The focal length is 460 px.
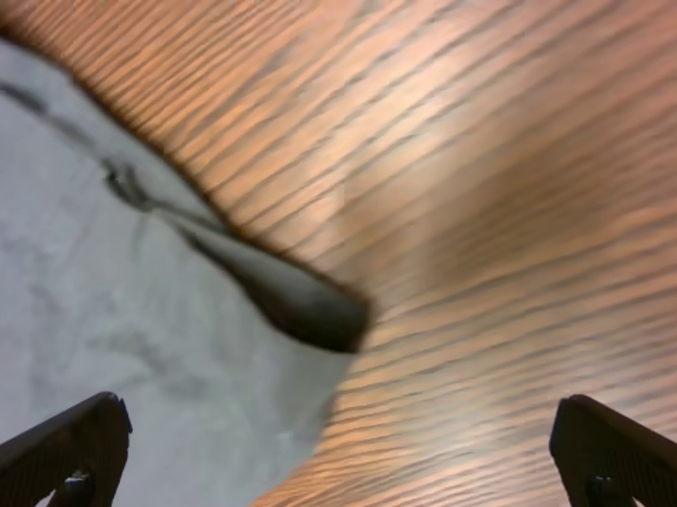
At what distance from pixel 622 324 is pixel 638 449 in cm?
12.7

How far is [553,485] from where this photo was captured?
0.203m

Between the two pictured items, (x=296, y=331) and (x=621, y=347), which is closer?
(x=621, y=347)

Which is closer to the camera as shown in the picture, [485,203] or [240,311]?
[485,203]

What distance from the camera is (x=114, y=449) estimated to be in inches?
3.58

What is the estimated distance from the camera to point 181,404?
244 mm

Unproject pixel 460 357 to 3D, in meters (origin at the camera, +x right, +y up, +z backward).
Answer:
(0.053, -0.045, -0.198)

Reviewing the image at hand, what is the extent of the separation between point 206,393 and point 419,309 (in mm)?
121

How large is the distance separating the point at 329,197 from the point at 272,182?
2.6cm

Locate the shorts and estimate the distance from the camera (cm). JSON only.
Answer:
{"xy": [61, 268], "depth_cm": 24.2}

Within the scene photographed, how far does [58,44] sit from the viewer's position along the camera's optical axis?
8.25 inches

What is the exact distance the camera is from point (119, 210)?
22.3 centimetres

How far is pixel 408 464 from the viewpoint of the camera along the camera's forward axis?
21.9cm

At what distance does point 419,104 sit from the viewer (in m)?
0.176

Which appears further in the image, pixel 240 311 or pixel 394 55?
pixel 240 311

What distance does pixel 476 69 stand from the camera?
0.551 ft

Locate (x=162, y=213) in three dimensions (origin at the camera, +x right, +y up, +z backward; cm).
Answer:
(-8.3, 1.9, -21.7)

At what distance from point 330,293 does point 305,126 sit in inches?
2.88
